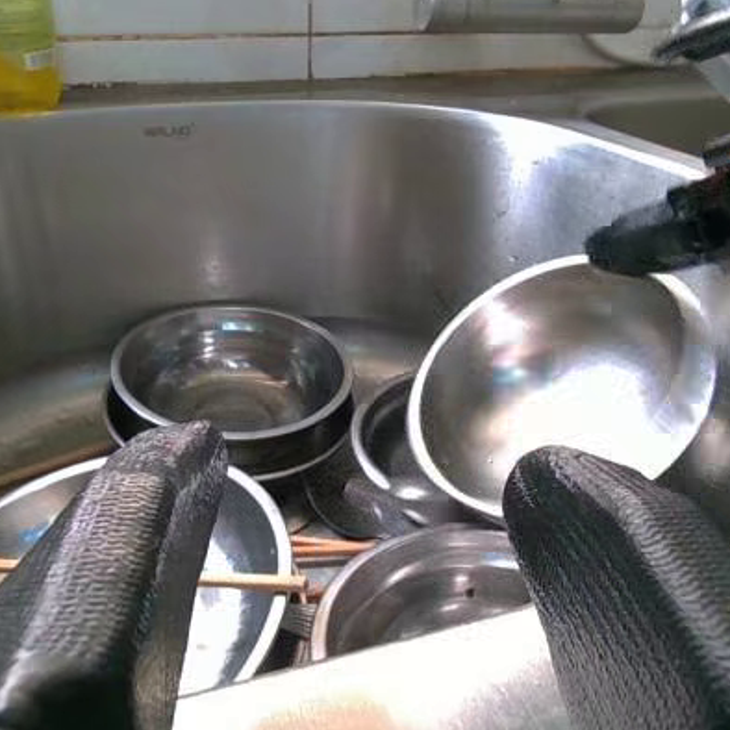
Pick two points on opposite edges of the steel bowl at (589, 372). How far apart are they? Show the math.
Real size ≈ 14.6 cm
Opposite edges: (408, 417), (710, 342)
Apparent size = √((710 - 408)² + (417 - 342)²) = 311 px
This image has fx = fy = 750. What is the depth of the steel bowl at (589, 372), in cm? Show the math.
Distance from the camera = focal length · real size / apparent size = 750 · 14.6 / 311 = 35.2 cm
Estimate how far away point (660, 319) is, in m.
0.337
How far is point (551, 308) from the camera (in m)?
0.398
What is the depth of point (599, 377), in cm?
36.3
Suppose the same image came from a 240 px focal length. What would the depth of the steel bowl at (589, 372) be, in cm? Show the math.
Distance from the camera = focal length · real size / apparent size = 240 · 14.6 / 311 = 11.3 cm
